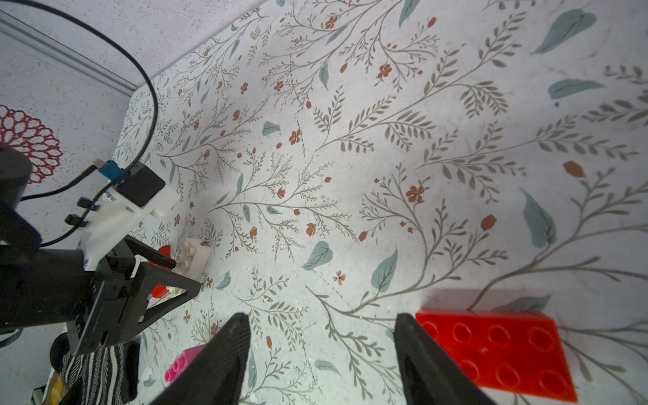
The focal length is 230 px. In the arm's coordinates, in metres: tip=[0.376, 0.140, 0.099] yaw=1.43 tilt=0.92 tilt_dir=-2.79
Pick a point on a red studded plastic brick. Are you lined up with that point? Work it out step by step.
Red studded plastic brick: at (505, 348)
Spot straight below the gripper: (385, 306)
Error right in the image ≈ 0.065 m
Error up in the image ≈ -0.012 m
Image right, in the arm's axes = (cos(yaw), sin(yaw)) = (cos(1.43), sin(1.43)) = (0.140, 0.990)
Image up, in the arm's axes = (-sin(yaw), cos(yaw)) = (-0.990, 0.140)
Move = error right * image right + error up * image up = 0.065 * (0.140, 0.990) + (-0.012) * (-0.990, 0.140) = (0.021, 0.063) m
Goal = tip + move = (0.376, 0.140) + (0.021, 0.063) = (0.397, 0.203) m
Distance to move = sqrt(0.021^2 + 0.063^2) = 0.066 m
Lined up (within 0.02 m)? 0.066 >= 0.02, so no
